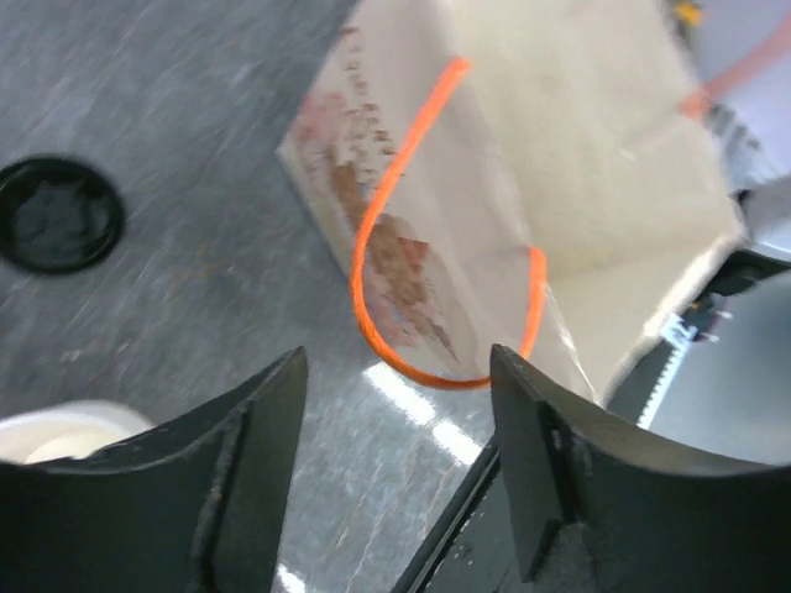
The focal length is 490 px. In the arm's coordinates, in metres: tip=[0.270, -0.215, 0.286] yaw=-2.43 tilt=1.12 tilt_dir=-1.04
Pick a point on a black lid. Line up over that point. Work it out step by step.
Black lid: pixel (62, 213)
Where the gripper would land: (287, 384)
Gap right in the image ≈ -0.174 m
Gap up in the image ≈ 0.125 m
Image right, in the arm's axes = (cos(yaw), sin(yaw)) = (cos(-2.43), sin(-2.43)) = (-0.757, -0.653)
Image up, in the arm's axes = (-sin(yaw), cos(yaw)) = (0.653, -0.757)
Move = gap right × image right + gap up × image up = -0.174 × (-0.757, -0.653) + 0.125 × (0.653, -0.757) = (0.213, 0.019) m
New position = tip + move = (0.270, -0.215) + (0.213, 0.019) = (0.483, -0.196) m
Distance to move = √(0.213² + 0.019²) = 0.214 m
Lined up already (within 0.02 m)? 0.214 ≥ 0.02, so no
